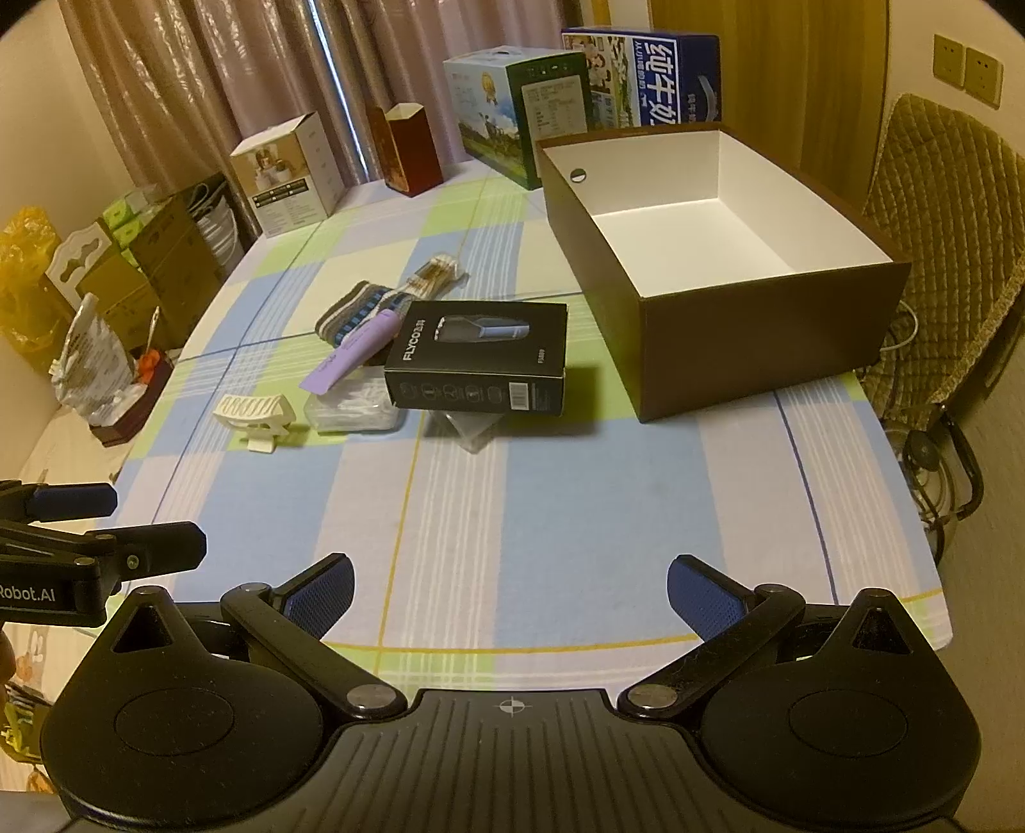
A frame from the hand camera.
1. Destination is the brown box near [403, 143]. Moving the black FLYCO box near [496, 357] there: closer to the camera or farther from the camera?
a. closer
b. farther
b
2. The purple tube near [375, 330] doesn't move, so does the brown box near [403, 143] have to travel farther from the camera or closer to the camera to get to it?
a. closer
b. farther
a
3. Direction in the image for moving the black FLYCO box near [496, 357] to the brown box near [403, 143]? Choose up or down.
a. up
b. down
a
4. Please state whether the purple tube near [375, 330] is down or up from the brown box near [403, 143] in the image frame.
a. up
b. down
b
